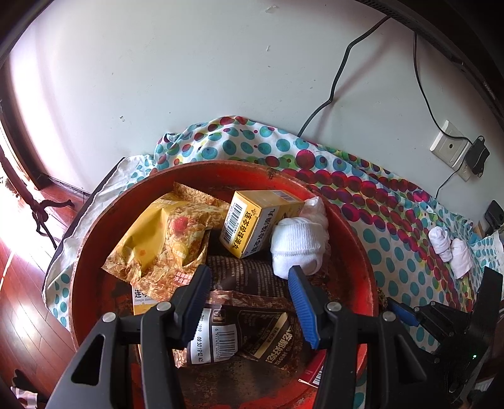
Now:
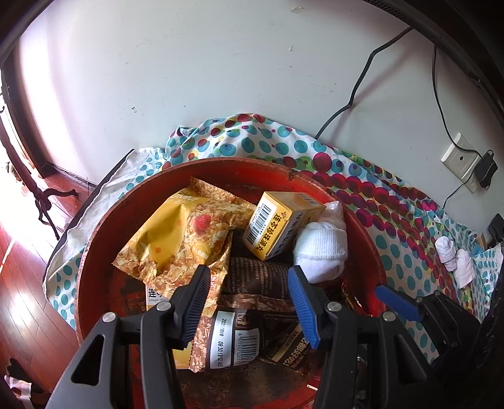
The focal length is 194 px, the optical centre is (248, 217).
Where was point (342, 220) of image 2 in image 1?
[324, 215]
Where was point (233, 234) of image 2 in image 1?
[211, 234]
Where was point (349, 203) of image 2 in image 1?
[334, 199]
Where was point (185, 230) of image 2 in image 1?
[166, 232]
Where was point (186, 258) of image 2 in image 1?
[168, 259]
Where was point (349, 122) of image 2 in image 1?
[332, 118]
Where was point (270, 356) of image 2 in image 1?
[252, 353]
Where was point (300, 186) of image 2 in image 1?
[280, 184]
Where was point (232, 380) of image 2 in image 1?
[218, 377]
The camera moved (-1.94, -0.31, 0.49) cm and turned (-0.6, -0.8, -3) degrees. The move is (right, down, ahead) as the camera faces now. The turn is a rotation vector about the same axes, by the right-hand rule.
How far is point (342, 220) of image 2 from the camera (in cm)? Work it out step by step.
Same point in image 1: (324, 215)
Lens distortion: too large to triangulate
Depth by eye ≈ 21.0 cm
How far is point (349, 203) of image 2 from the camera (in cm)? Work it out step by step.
Same point in image 1: (334, 199)
Lens distortion: too large to triangulate
Depth by eye ≈ 27.8 cm
